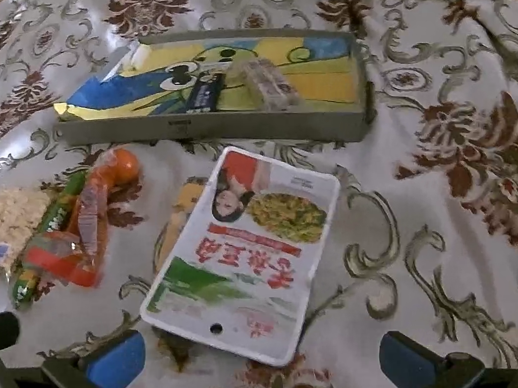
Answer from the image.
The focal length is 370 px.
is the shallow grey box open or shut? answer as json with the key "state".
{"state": "open"}
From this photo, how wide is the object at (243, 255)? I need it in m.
Roughly 0.099 meters.
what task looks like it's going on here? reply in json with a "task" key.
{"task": "probably picking up small packaged items and sorting them into the box"}
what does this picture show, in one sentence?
a few packaged food items and a shallow grey box with a colorful cartoon inside are laid out on a patterned cloth, with parts of a gripper at the bottom edge.
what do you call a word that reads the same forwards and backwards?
it's called a palindrome.
